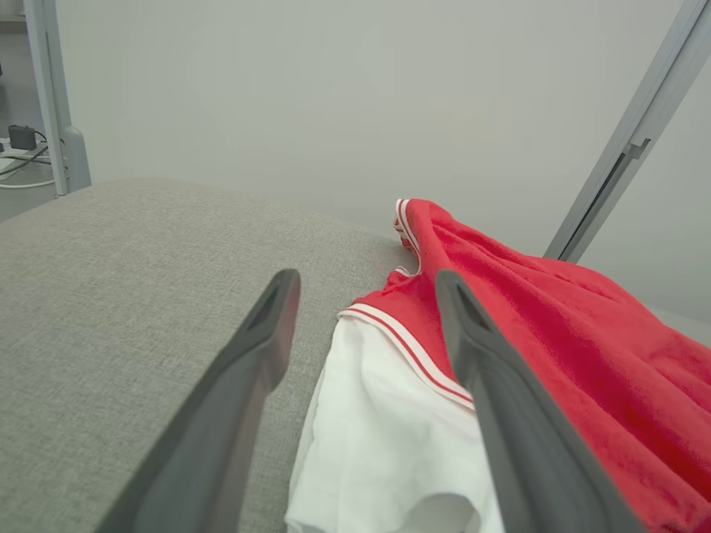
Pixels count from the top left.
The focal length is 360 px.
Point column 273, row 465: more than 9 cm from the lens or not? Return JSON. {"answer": true}
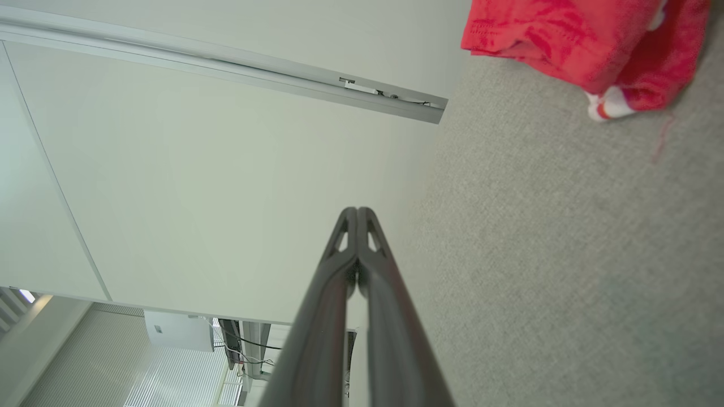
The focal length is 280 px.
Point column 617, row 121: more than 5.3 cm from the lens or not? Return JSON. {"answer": true}
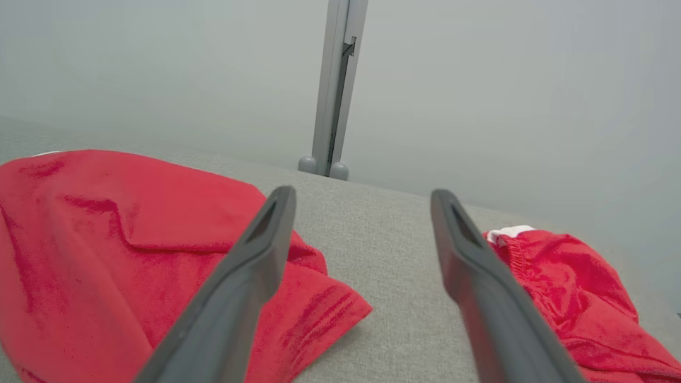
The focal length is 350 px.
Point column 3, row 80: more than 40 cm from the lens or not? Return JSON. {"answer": true}
